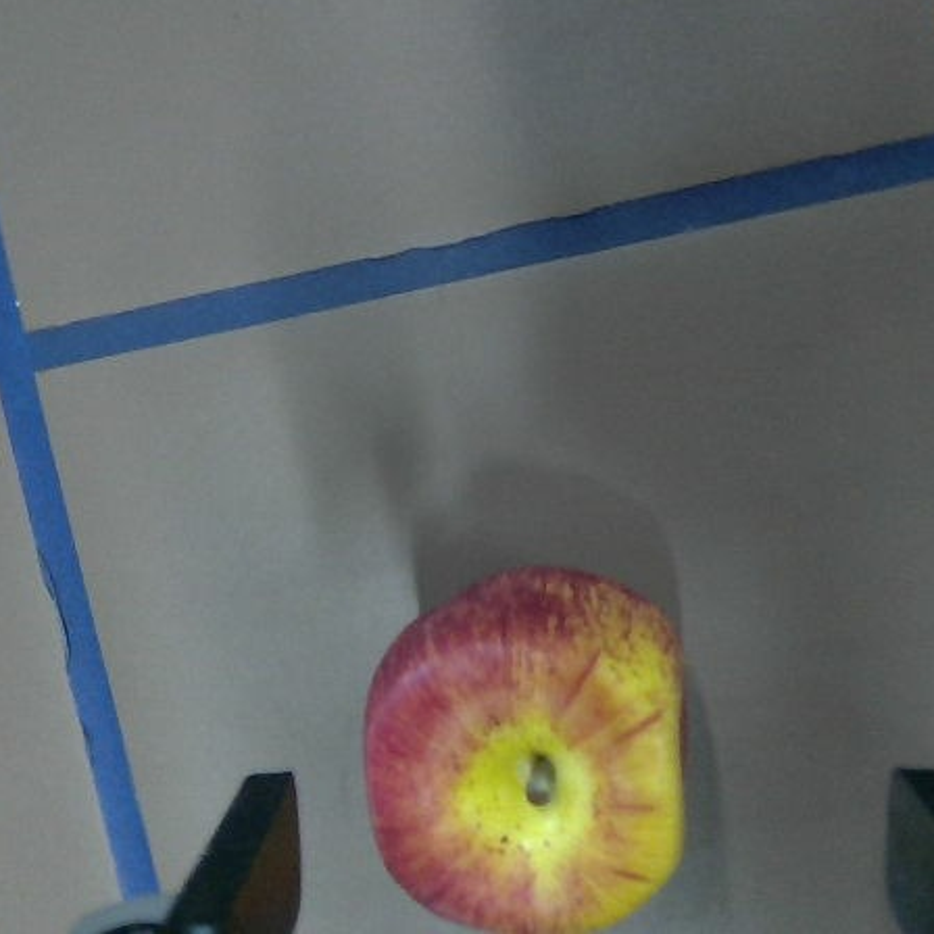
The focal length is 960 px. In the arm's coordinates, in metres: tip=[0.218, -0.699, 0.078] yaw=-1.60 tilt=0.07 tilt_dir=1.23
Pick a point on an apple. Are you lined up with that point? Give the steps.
Apple: pixel (524, 716)
Going straight down, the gripper lands at: (595, 727)
Error right in the image ≈ -0.014 m
Error up in the image ≈ 0.002 m
Image right, in the arm's axes = (cos(yaw), sin(yaw)) = (cos(-1.60), sin(-1.60)) = (-0.029, -1.000)
Image up, in the arm's axes = (-sin(yaw), cos(yaw)) = (1.000, -0.029)
Move = error right * image right + error up * image up = -0.014 * (-0.029, -1.000) + 0.002 * (1.000, -0.029) = (0.002, 0.014) m
New position = tip + move = (0.218, -0.699) + (0.002, 0.014) = (0.220, -0.685) m
Distance to move = sqrt(0.002^2 + 0.014^2) = 0.014 m
Lined up (within 0.02 m)? 0.014 < 0.02, so yes
